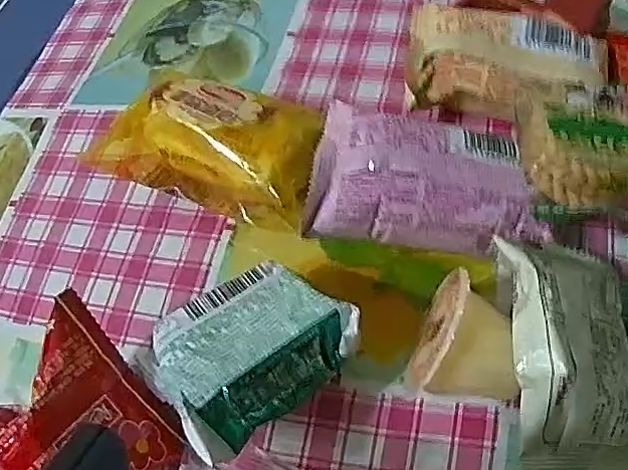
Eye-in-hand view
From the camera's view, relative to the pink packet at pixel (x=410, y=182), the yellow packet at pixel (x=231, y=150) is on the left.
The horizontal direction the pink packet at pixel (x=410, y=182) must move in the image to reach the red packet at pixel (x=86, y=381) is left.
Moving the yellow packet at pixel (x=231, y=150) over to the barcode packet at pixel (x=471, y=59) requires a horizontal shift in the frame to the right.
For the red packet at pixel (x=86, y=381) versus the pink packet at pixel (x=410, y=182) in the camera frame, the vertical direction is down.
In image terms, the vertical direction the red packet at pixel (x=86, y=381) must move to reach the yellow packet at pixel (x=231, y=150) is up.
